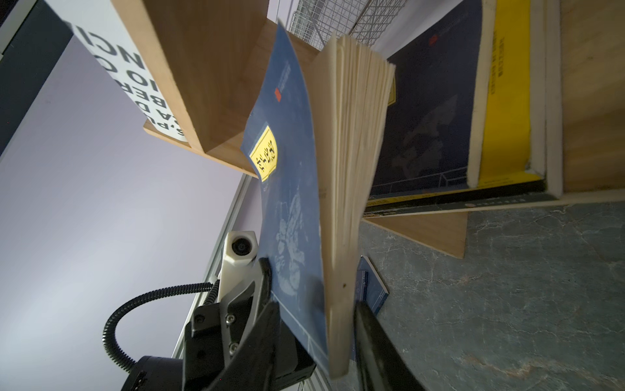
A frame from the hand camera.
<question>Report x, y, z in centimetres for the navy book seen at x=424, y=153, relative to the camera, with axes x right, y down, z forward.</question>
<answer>(8.2, -2.4, 16.7)</answer>
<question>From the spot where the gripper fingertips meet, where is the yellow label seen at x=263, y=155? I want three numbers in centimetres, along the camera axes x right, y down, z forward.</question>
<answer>(-3.7, -7.2, 6.4)</answer>
